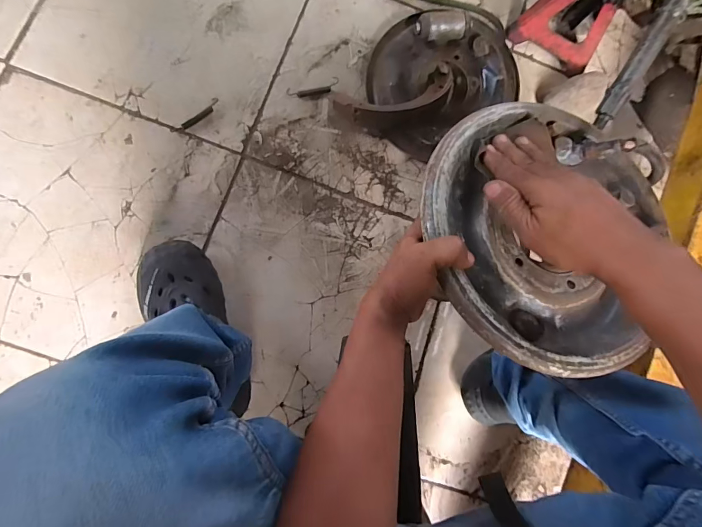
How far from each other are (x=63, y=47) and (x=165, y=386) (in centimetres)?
66.6

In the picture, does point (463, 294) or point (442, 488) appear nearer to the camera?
point (463, 294)

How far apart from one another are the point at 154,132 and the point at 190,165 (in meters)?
0.08

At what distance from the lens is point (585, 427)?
468 mm

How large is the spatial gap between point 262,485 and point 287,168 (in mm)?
507

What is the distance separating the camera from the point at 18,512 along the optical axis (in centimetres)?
13.6

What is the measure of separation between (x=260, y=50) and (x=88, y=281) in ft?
1.59

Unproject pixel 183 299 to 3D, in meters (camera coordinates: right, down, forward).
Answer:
(-0.243, 0.051, 0.539)

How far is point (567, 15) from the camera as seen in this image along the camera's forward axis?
2.445 feet

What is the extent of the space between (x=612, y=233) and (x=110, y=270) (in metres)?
0.65

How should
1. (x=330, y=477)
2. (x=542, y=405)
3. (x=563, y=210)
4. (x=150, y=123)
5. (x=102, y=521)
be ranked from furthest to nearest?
(x=150, y=123), (x=542, y=405), (x=563, y=210), (x=330, y=477), (x=102, y=521)

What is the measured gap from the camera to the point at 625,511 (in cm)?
33.7

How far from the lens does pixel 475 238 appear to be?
0.38m

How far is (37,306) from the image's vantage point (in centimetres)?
55.8

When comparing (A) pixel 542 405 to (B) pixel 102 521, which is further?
(A) pixel 542 405

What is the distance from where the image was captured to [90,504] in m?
0.15

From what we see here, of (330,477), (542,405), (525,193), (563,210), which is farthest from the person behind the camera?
(542,405)

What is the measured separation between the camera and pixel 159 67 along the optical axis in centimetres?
61.4

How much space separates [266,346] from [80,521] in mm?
478

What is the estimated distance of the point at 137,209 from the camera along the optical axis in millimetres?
596

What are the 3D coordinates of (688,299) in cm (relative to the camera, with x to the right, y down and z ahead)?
(22.7, 2.4, 27.0)

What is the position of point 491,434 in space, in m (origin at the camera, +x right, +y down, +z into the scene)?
(0.236, 0.288, 0.671)
